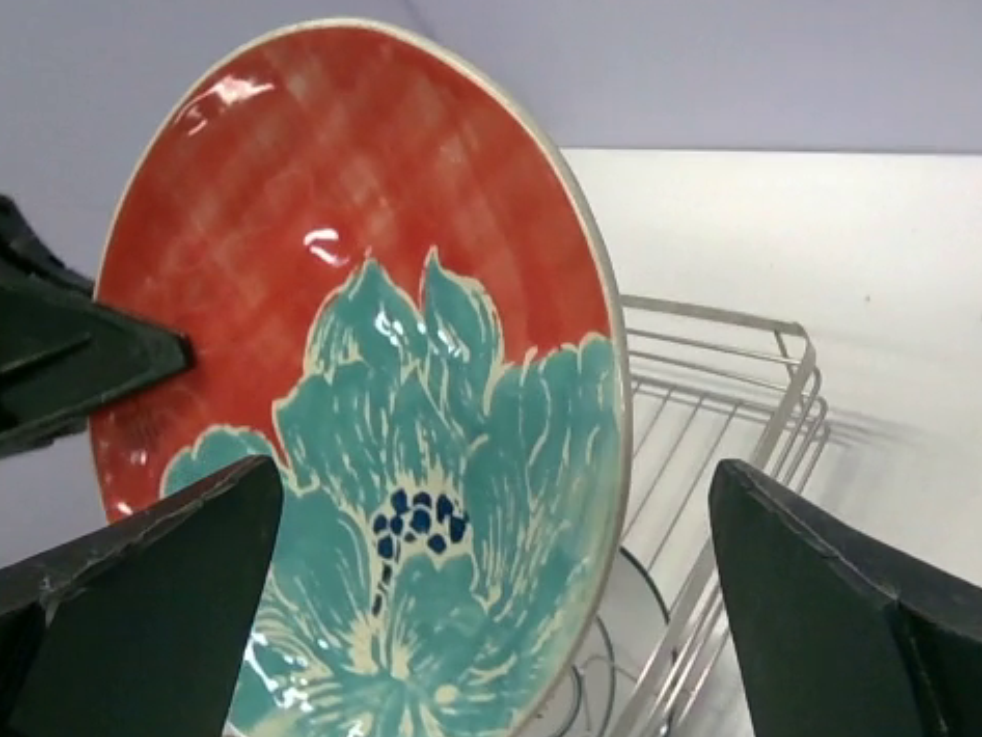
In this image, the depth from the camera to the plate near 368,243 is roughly 233 mm.
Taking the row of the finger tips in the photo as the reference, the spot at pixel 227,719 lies below it.
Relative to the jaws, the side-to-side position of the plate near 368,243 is 39 mm to the left.
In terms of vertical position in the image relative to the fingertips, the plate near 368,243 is further up.
